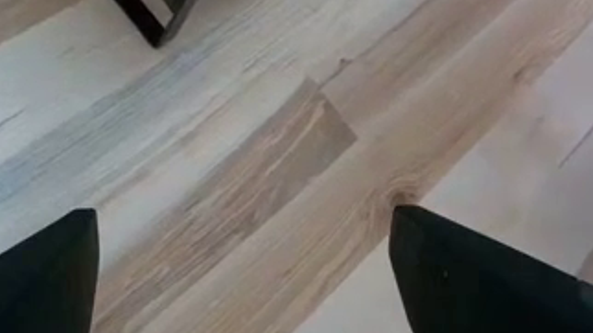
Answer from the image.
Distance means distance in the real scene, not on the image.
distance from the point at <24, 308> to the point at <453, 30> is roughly 34 cm
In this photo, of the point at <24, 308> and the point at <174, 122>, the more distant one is the point at <174, 122>.
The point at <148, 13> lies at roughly 27 cm from the camera.
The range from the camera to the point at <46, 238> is 9 cm.
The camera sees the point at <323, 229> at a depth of 29 cm.
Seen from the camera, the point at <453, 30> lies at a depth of 37 cm.
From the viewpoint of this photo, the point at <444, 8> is 37 cm away.
